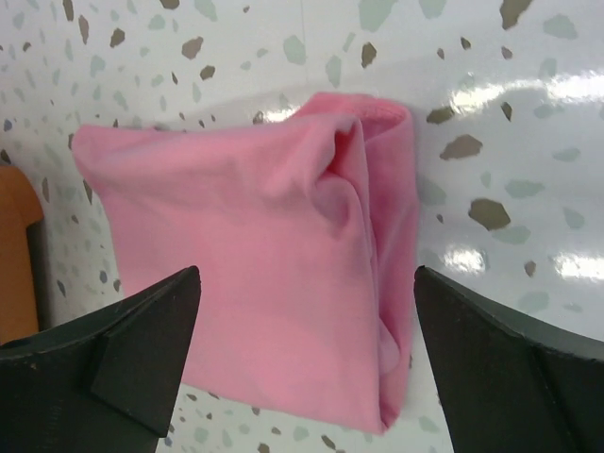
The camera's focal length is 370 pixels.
**Question:** Tell me the distance from the viewpoint to the spot at pixel (155, 69). Use mm.
**Answer:** 275

**Question:** Depth estimate for the spot at pixel (231, 352), please. Use mm.
**Answer:** 281

**Question:** Tell me the distance from the viewpoint to the spot at pixel (35, 308). Use mm.
**Answer:** 425

**Question:** Which object, the spot at pixel (220, 420) or the spot at pixel (189, 143), has more distance to the camera?
**Answer:** spot at pixel (220, 420)

**Question:** Give me the range from the camera to the spot at pixel (102, 112). Use mm.
**Answer:** 314

**Question:** In this picture, how far from the camera is the spot at pixel (326, 121), in mm?
**Answer:** 157

